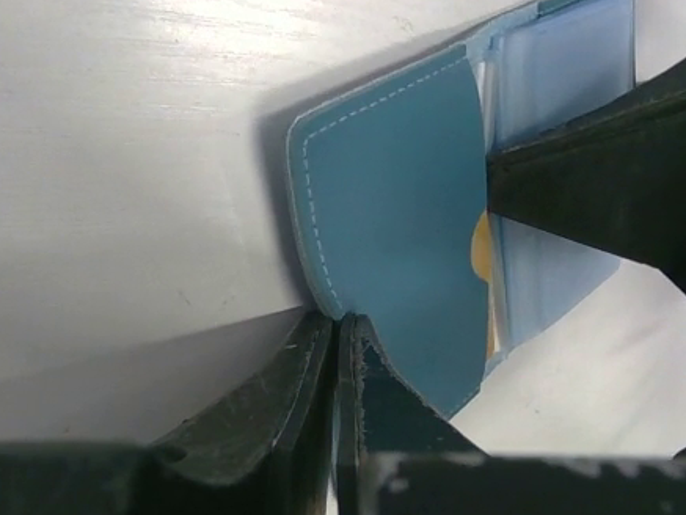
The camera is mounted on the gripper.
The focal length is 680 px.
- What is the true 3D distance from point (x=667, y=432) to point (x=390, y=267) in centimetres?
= 30.6
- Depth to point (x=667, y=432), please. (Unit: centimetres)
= 38.4
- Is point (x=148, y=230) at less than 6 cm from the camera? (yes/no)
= no
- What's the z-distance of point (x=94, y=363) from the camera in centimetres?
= 11.4
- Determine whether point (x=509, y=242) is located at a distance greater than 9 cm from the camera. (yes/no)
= yes
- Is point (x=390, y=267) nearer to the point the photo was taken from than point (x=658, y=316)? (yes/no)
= yes
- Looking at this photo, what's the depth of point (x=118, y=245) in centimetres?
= 11.2
